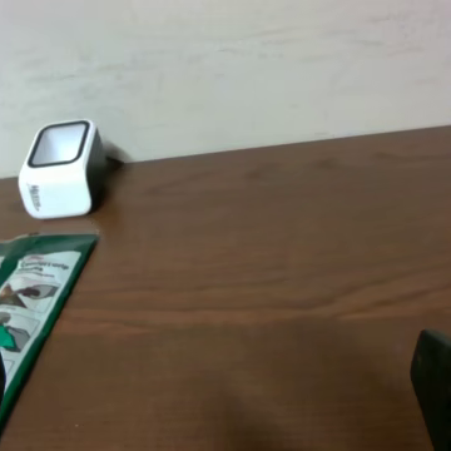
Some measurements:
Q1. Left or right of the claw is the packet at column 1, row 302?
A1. I'd say left.

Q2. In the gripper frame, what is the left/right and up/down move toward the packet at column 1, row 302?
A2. The gripper should go 17.9 cm left and 14.2 cm down.

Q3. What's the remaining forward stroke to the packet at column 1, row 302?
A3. 22.6 cm along the approach axis.

